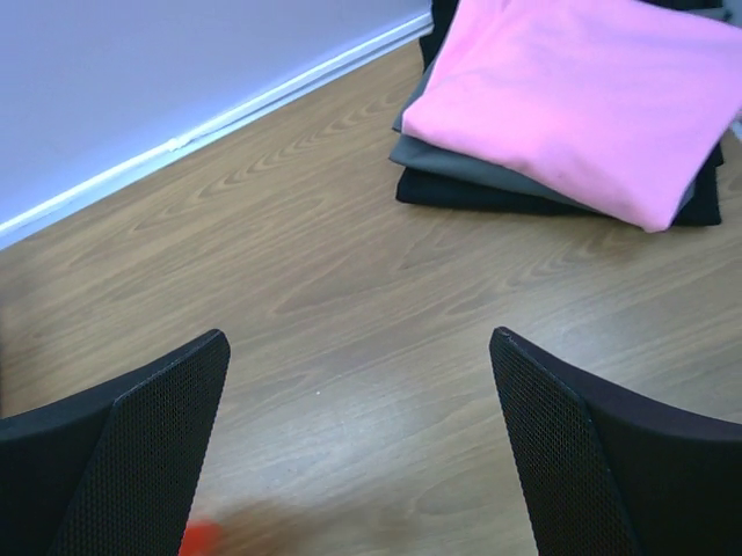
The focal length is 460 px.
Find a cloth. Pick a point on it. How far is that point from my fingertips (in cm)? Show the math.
Where the fingertips would meet: at (355, 340), depth ≈ 14.9 cm
Cloth: at (514, 58), depth ≈ 37.6 cm
Ahead = object depth - fingertip depth = 37.6 - 14.9 = 22.7 cm
Right of the fingertips ≈ 12.3 cm
Down from the fingertips ≈ -20.5 cm
Distance = sqrt(ahead^2 + right^2 + down^2) = sqrt(22.7^2 + 12.3^2 + (-20.5)^2) = 33.0 cm
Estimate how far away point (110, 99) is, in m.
0.488
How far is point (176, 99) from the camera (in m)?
0.514
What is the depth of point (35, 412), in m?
0.086
